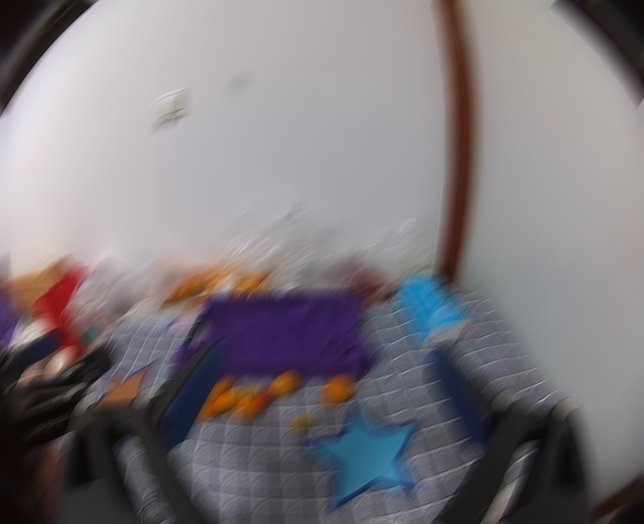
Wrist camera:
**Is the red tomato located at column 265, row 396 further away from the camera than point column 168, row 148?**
nope

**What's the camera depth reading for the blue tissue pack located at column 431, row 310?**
445 mm

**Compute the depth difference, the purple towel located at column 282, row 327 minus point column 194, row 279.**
-125 mm

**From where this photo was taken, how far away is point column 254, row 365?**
379 mm

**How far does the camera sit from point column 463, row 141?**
537 mm

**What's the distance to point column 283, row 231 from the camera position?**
611 mm

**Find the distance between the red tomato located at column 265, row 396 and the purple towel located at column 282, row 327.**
180 mm

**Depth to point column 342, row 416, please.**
330 mm

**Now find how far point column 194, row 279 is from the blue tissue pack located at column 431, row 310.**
606 mm

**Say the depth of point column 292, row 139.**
550 mm

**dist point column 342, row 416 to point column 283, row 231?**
446 mm

